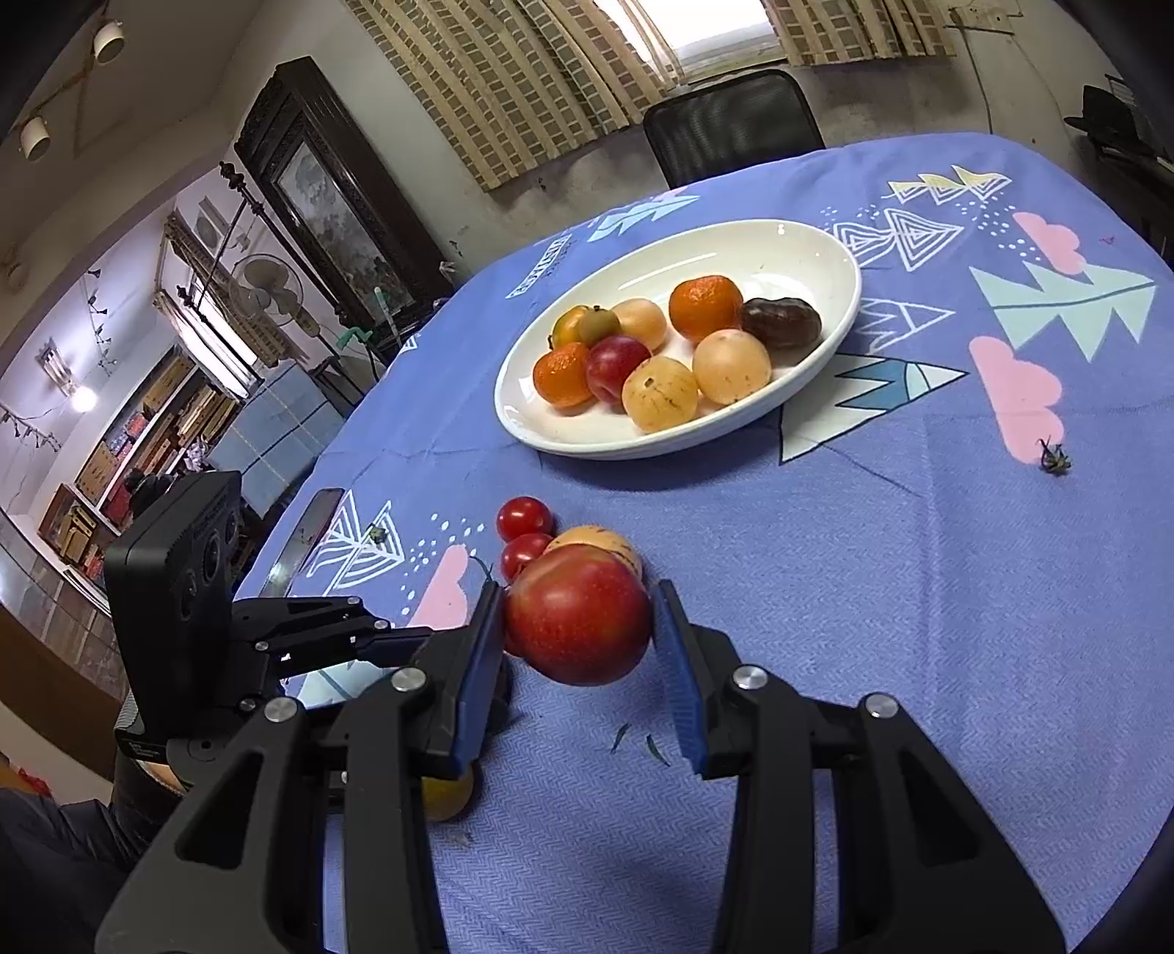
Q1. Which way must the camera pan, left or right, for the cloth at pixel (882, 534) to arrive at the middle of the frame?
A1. right

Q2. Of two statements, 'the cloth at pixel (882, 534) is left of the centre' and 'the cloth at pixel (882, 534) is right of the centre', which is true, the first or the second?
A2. the second

